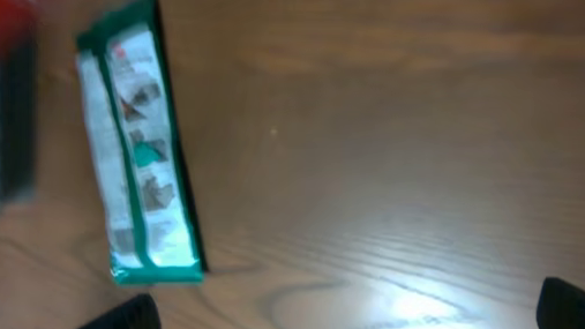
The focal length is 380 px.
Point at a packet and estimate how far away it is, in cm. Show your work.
Location: (120, 61)
Edge pixels: (112, 12), (159, 282)
Span in the image = sqrt((159 - 112)^2 + (282 - 12)^2) = 274 px
Real span: about 29.6 cm
Depth = focal length * real span / span in the image = 380 * 29.6 / 274 = 41.1 cm
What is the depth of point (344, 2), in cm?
29.4
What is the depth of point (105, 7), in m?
0.409
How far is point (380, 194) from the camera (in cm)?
29.9
